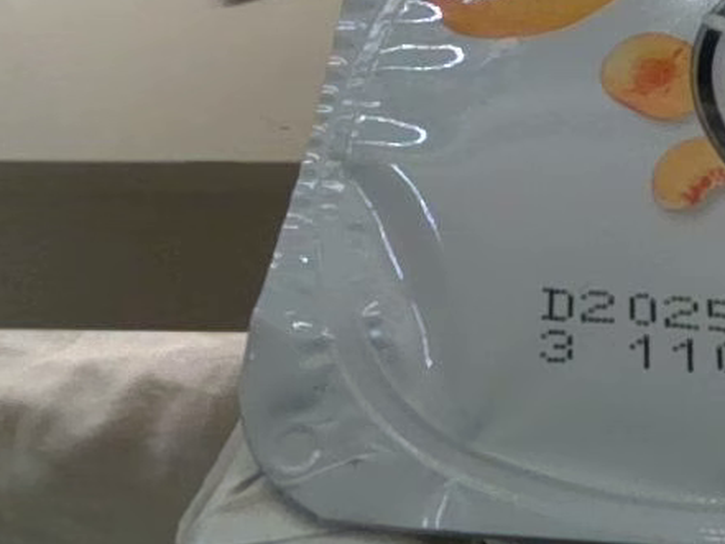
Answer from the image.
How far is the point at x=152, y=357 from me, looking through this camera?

0.72 meters

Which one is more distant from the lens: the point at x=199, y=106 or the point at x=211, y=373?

the point at x=211, y=373

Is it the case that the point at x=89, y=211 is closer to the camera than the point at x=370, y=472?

no

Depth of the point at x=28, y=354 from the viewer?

0.75 meters

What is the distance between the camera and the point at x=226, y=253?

0.41 meters

